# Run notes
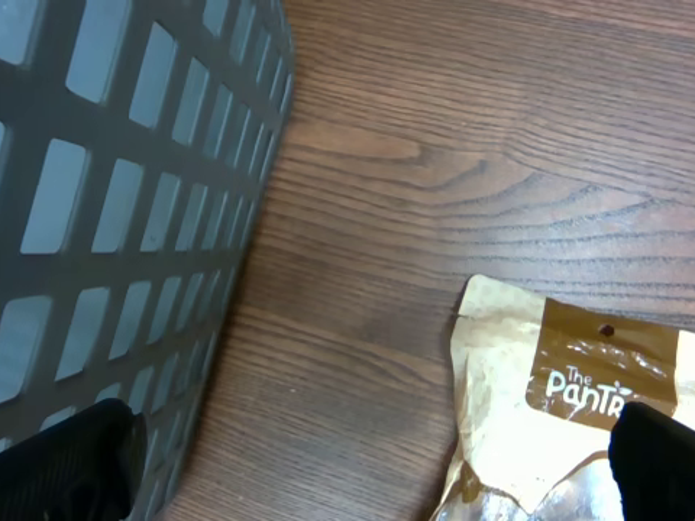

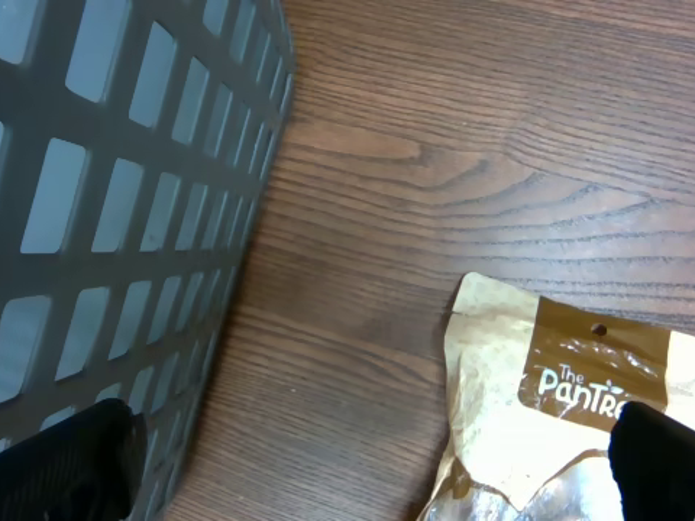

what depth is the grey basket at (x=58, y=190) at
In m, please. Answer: approx. 0.112 meters
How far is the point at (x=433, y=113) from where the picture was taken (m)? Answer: approx. 0.275 meters
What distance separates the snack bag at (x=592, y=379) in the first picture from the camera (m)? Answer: approx. 0.232 meters
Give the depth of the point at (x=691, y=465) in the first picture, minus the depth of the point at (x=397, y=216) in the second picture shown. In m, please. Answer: -0.210 meters
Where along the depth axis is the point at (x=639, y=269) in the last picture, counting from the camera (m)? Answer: approx. 0.255 meters
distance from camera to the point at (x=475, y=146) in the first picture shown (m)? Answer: approx. 0.271 meters
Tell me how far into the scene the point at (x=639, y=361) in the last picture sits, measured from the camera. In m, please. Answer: approx. 0.237 meters
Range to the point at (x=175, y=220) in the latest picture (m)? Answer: approx. 0.178 meters
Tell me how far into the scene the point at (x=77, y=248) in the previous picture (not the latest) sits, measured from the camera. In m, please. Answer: approx. 0.127 meters
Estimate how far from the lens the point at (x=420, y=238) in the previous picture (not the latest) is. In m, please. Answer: approx. 0.277 meters
